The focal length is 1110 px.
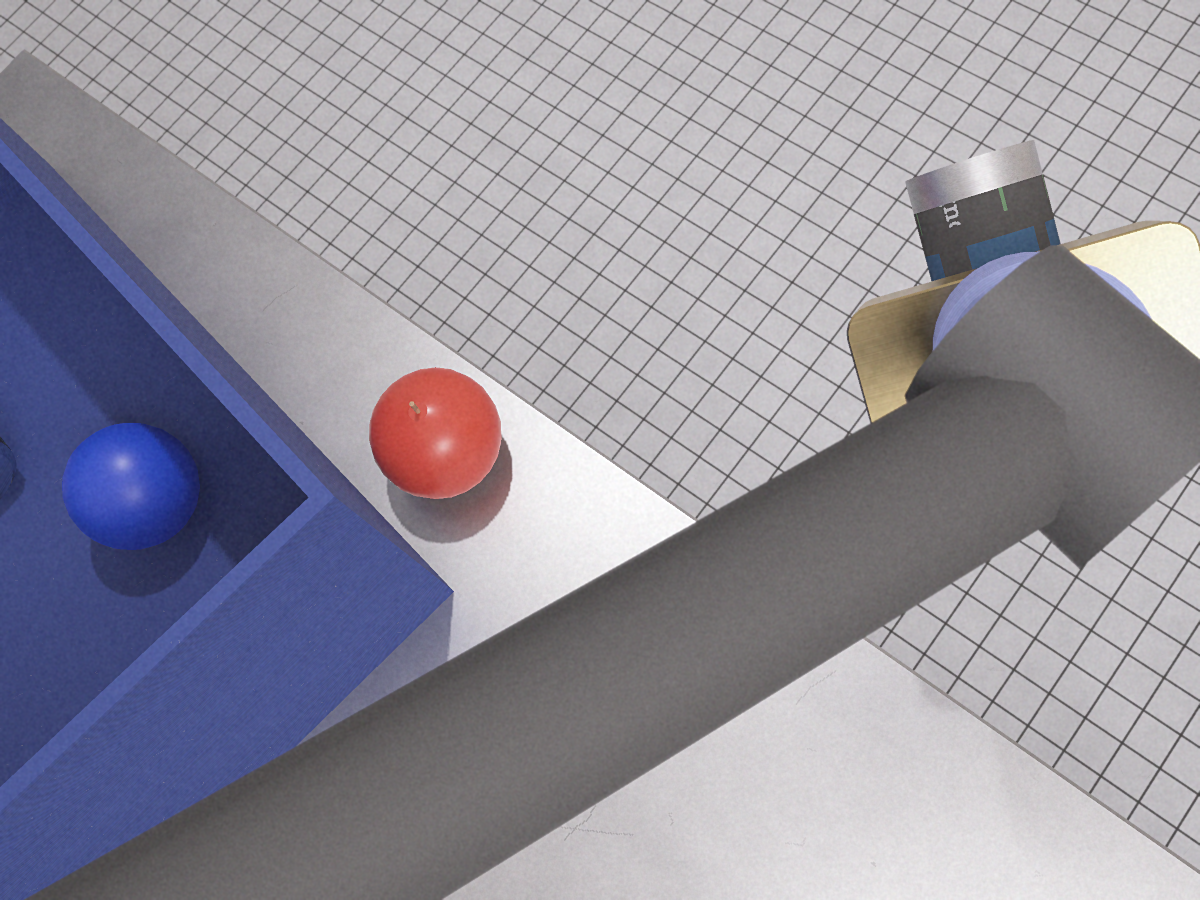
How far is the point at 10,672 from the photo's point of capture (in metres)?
0.594

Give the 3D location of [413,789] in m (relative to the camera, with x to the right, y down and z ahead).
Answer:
(-0.034, 0.062, 0.204)

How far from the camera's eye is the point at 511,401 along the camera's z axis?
1.994 feet

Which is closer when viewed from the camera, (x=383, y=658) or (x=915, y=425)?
(x=915, y=425)

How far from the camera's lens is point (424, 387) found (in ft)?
1.805

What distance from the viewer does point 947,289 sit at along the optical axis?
396 millimetres

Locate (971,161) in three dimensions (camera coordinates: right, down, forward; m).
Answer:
(0.154, -0.119, 0.459)

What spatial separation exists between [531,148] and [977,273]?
4.287 ft

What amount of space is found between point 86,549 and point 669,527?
0.322 metres

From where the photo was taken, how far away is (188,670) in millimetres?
427

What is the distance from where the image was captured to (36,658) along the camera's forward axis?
0.595m

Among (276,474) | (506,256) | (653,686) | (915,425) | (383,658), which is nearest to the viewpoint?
(653,686)

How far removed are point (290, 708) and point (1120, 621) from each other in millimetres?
1054

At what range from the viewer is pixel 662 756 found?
0.223 meters

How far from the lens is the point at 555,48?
64.97 inches

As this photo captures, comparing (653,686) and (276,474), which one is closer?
(653,686)

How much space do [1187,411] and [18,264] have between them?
667 mm
